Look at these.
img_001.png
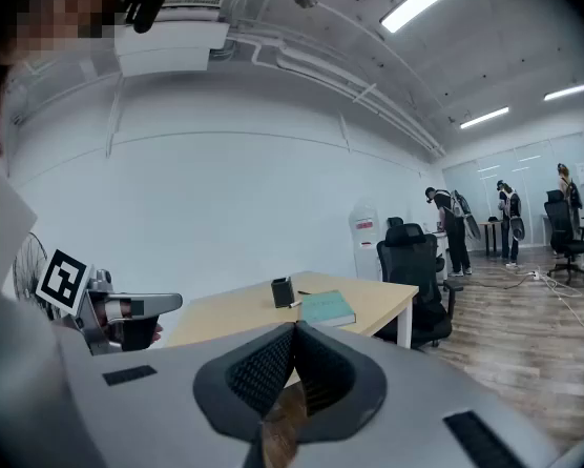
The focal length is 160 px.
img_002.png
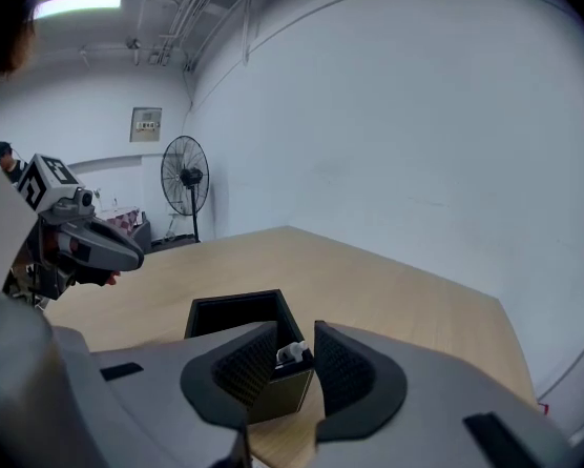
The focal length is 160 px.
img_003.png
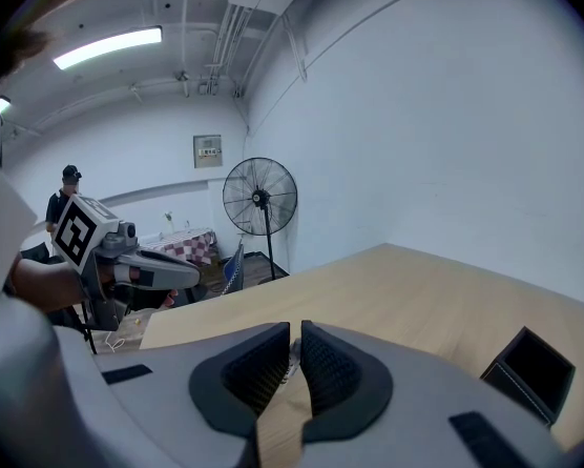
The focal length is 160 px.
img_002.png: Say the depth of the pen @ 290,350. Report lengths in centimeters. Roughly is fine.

9 centimetres

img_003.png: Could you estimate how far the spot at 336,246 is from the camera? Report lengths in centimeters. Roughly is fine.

110 centimetres

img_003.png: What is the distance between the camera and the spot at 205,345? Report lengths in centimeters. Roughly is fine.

6 centimetres

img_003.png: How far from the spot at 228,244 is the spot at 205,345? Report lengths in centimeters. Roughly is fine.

275 centimetres

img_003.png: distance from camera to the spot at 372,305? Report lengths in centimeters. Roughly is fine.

32 centimetres

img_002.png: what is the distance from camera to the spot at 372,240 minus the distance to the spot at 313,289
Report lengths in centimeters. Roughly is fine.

24 centimetres

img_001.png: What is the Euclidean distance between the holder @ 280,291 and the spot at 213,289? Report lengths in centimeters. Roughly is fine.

71 centimetres

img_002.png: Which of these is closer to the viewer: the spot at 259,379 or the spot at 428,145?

the spot at 259,379

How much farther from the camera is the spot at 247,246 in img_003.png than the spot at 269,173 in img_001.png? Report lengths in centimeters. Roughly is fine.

135 centimetres

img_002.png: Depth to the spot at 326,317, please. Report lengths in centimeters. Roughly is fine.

27 centimetres

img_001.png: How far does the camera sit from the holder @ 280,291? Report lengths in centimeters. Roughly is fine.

67 centimetres

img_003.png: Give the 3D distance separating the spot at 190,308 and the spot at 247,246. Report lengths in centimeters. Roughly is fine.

244 centimetres

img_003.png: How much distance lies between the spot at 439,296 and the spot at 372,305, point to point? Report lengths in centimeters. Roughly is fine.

19 centimetres

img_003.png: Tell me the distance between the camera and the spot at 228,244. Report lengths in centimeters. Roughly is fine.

261 centimetres

